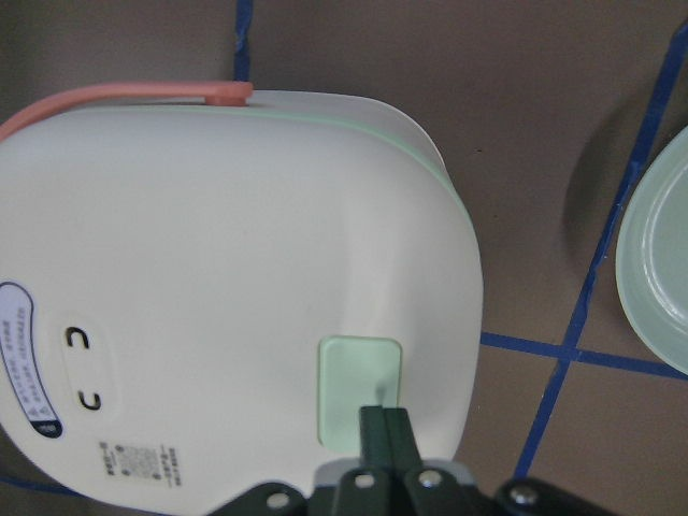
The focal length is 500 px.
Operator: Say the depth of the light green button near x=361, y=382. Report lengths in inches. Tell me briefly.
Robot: Around 6.2 in.
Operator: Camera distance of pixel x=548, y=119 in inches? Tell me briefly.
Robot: Roughly 11.6 in.
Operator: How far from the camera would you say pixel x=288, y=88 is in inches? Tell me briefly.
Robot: About 12.1 in.
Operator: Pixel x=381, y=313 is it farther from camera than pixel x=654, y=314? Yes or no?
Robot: No.
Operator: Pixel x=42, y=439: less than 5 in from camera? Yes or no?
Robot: No.
